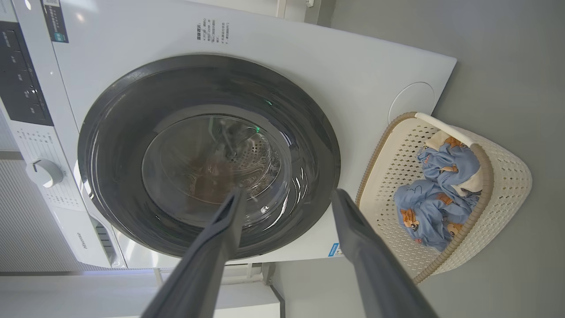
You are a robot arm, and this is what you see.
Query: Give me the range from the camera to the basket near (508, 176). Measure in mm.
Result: 274 millimeters
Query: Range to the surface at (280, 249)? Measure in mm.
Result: 594 millimeters
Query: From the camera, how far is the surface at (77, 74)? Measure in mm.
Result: 307 millimeters
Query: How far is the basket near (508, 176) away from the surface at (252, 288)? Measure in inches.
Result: 70.2 inches
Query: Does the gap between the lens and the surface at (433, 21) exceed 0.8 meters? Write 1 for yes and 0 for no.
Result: 0
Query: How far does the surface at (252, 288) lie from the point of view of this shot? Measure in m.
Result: 1.673 meters
